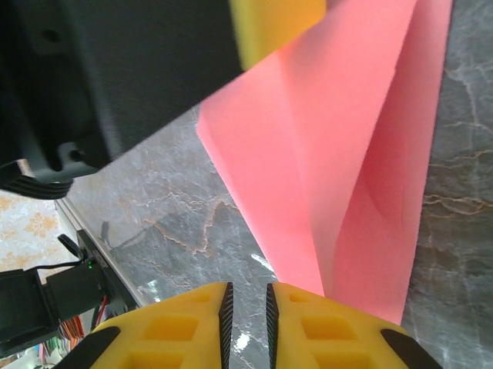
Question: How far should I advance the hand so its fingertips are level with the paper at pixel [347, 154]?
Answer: The paper at pixel [347, 154]: 0.022 metres.

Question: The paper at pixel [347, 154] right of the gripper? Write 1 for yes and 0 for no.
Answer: 1

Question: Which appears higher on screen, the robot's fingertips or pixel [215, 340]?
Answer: In the image, the robot's fingertips appear higher than pixel [215, 340].

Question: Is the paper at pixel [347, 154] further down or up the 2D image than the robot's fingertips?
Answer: In the 2D image, the paper at pixel [347, 154] appears further up.

